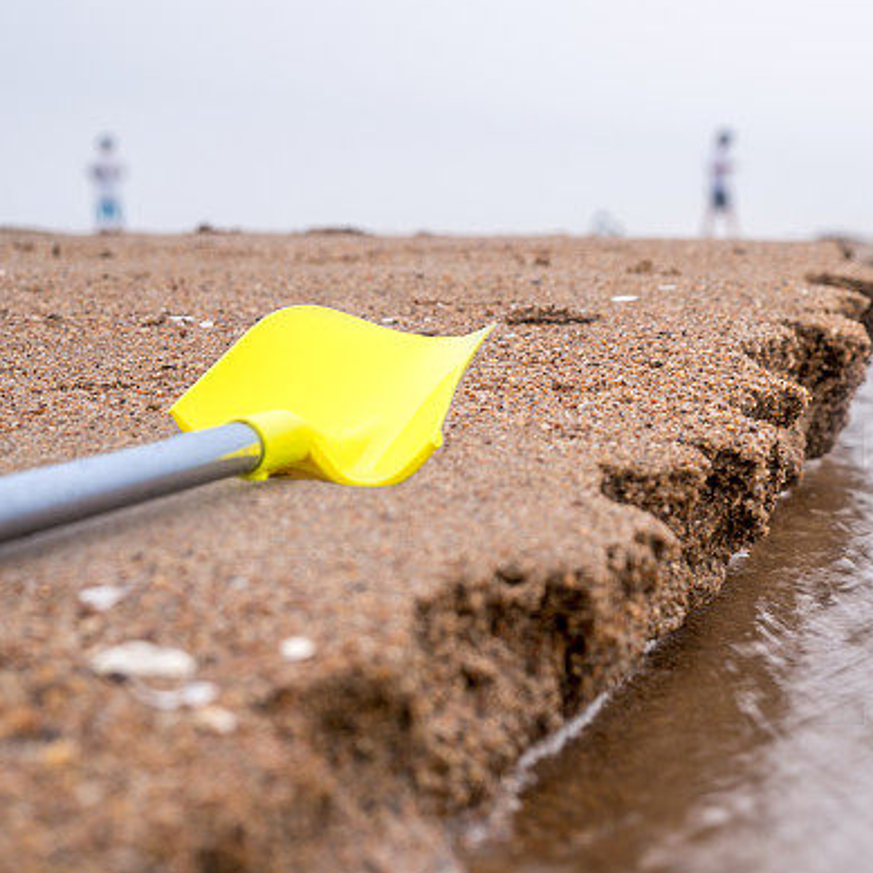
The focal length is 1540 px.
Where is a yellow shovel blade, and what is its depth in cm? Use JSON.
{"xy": [333, 393], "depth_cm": 78.8}
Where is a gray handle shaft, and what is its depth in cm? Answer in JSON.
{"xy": [19, 503], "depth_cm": 60.6}
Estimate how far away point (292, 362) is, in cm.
80.7
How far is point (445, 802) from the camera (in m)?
0.582
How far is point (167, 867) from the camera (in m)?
0.482
